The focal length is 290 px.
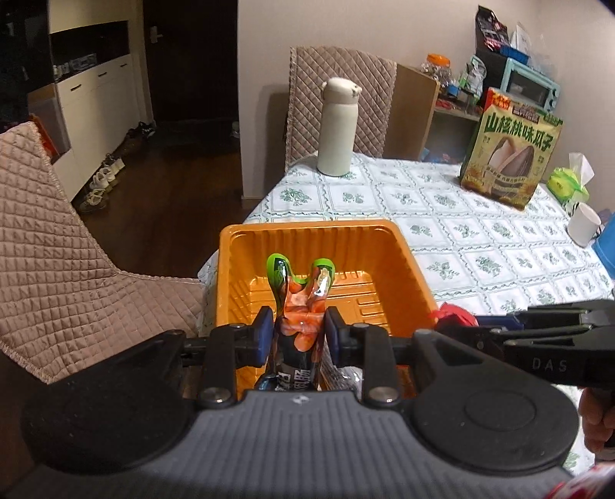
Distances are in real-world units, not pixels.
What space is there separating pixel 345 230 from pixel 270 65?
1125mm

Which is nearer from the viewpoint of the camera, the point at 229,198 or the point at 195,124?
the point at 229,198

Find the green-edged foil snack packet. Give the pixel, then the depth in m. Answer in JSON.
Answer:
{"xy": [302, 303], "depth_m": 0.149}

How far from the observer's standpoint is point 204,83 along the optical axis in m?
2.384

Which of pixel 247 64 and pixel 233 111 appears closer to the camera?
pixel 247 64

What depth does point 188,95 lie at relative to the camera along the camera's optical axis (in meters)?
2.464

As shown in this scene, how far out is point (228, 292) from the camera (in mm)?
261

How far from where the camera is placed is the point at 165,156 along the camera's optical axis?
212.9cm

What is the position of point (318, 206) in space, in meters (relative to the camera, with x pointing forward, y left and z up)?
(0.473, -0.030, 0.061)

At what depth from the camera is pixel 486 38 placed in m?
0.915

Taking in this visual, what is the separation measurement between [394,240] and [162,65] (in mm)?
2988

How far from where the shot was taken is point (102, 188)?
1.643m

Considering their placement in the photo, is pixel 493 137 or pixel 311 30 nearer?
pixel 493 137

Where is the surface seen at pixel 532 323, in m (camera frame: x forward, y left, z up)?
(0.153, -0.171, -0.059)

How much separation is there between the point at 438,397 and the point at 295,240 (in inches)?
11.26

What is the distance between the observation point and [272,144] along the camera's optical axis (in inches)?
55.23

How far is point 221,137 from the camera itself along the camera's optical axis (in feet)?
7.725

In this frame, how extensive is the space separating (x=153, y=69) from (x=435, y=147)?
271.0 centimetres
